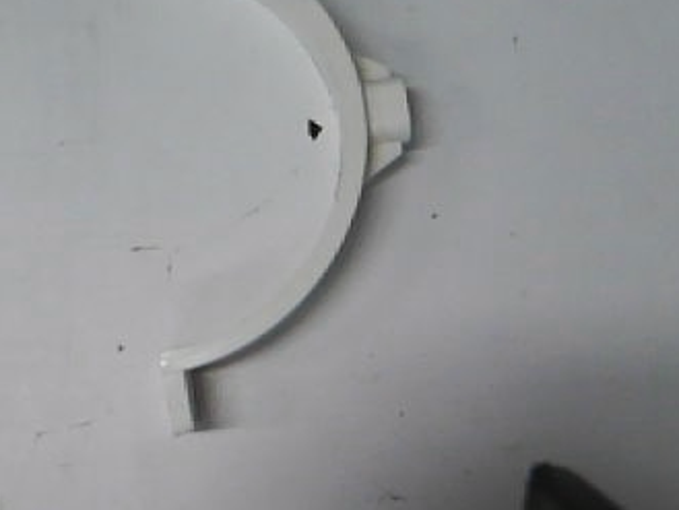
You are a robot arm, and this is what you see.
In this image, the depth of the spot at pixel [347, 7] is roughly 293 millimetres.
In this image, the depth of the spot at pixel [114, 188] is roughly 281 millimetres.
In this image, the depth of the spot at pixel [205, 329] is roughly 277 millimetres.
In this image, the depth of the spot at pixel [453, 34] is roughly 293 millimetres.
In this image, the depth of the spot at pixel [622, 244] is roughly 285 millimetres.
In this image, the depth of the spot at pixel [349, 267] is roughly 281 millimetres.
